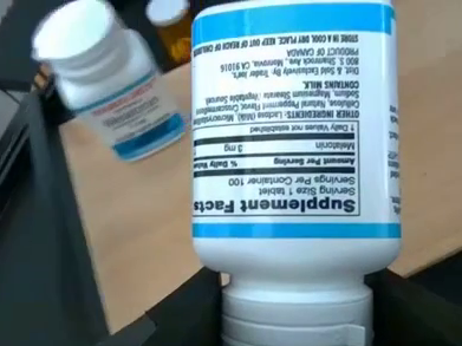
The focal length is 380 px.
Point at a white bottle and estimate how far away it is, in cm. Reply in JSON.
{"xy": [291, 154], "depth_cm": 8.0}
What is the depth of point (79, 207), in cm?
23.6
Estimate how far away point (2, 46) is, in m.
1.870
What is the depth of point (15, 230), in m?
0.422
